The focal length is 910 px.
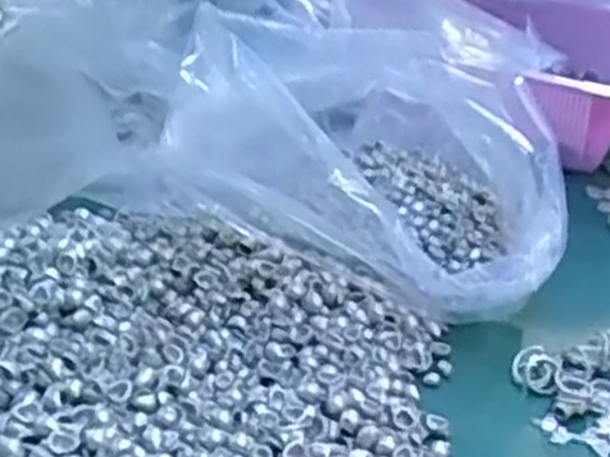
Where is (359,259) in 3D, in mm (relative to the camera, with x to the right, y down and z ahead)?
(31, 17, 509)

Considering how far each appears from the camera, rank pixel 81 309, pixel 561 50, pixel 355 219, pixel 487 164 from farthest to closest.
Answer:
pixel 561 50 > pixel 487 164 > pixel 355 219 > pixel 81 309

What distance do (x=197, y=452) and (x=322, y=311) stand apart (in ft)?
0.375

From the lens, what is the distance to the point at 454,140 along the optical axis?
0.572 meters

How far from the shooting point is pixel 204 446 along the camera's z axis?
411 millimetres

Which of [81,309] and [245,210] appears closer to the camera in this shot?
[81,309]

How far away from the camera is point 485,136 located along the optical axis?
0.561 metres

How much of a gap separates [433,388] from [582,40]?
14.85 inches

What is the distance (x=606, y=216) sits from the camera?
60.0cm

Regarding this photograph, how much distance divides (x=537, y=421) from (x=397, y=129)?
21.8 cm

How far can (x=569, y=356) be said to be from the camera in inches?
18.51

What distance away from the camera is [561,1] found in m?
0.724

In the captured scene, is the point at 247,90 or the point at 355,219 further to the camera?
the point at 355,219

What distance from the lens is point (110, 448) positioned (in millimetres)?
388

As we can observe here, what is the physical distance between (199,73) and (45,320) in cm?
14.8

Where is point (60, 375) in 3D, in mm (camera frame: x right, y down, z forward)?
(-111, 67, 418)

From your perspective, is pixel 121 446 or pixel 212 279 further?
pixel 212 279

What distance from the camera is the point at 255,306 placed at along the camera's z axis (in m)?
0.495

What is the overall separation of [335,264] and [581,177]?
221 millimetres

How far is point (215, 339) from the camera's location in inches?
19.04

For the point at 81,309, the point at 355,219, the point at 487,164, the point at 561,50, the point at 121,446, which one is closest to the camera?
the point at 121,446

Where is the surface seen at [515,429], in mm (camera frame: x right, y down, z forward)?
(103, 99, 437)

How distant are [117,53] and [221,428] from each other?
33.0 centimetres
